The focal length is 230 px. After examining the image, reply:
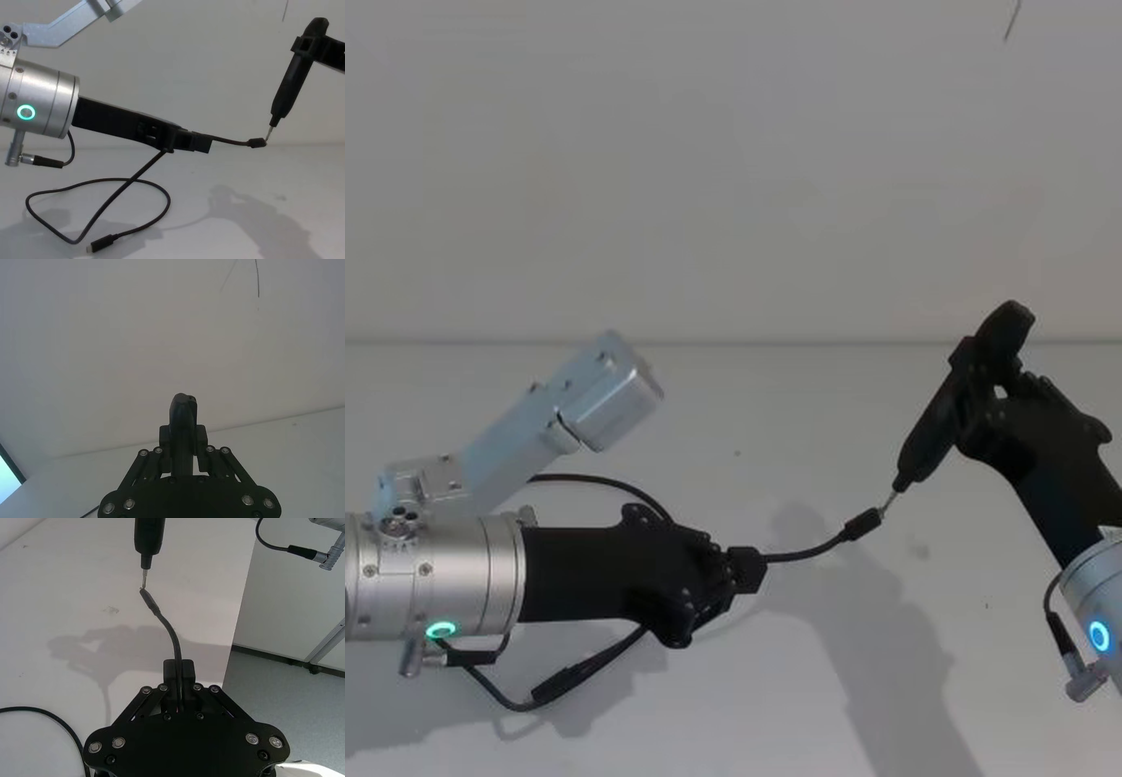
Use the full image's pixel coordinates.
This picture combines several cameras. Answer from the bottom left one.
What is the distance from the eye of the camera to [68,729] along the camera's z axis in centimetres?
26.2

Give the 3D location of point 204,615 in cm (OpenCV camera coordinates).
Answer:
(5.4, -5.4, 38.3)

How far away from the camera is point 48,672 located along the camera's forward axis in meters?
0.305

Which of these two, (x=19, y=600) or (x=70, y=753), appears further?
(x=19, y=600)

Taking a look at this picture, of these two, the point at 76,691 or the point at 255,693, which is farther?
the point at 255,693

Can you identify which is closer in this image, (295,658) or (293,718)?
(293,718)

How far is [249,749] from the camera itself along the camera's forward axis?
9.6 centimetres

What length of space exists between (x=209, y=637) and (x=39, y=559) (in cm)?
37.3

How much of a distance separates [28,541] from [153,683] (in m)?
0.431

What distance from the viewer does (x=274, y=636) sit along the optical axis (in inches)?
43.79

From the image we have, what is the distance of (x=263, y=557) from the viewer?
2.680 feet

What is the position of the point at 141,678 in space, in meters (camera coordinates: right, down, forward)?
(-0.041, 0.042, 0.308)

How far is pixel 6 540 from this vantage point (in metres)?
0.473

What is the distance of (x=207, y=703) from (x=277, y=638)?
1.107 metres

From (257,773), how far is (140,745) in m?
0.049

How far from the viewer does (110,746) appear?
0.325 feet

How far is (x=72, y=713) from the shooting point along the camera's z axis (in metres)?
0.274

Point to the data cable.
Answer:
(170, 633)
